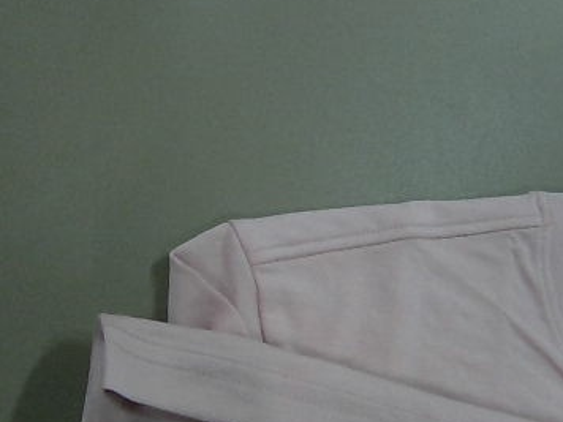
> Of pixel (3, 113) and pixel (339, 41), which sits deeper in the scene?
pixel (339, 41)
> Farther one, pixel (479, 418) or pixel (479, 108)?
pixel (479, 108)
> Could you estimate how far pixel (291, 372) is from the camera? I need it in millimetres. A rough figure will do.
approximately 228 mm
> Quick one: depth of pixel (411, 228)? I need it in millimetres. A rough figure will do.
approximately 266 mm
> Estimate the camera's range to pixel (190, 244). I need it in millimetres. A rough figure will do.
approximately 232 mm
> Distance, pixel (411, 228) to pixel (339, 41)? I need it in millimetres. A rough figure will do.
approximately 77 mm
